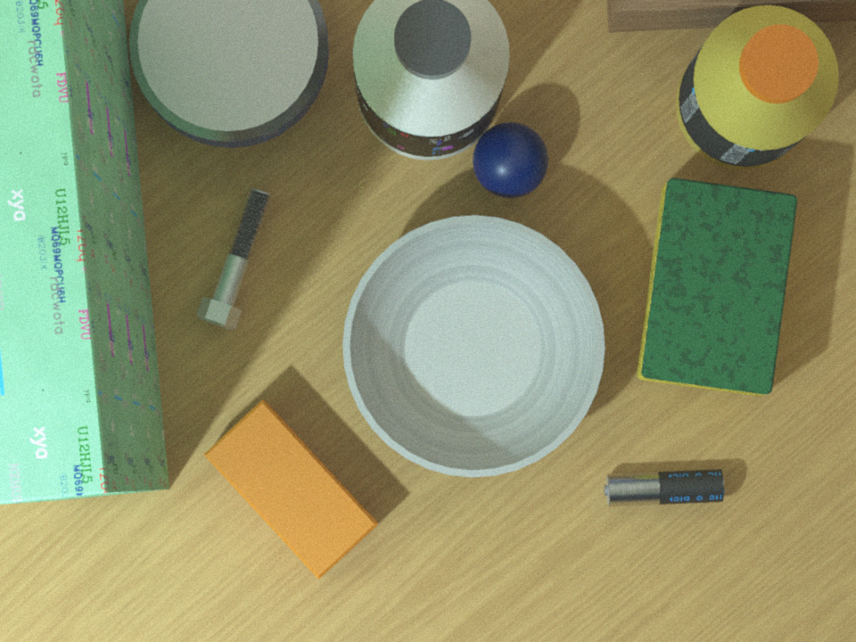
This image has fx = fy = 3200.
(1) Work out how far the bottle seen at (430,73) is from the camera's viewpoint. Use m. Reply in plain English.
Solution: The bottle seen at (430,73) sits about 1.24 m away.
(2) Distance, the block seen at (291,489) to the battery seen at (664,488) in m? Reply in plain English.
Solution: I'd say 0.16 m.
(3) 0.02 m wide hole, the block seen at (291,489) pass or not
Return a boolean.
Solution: False
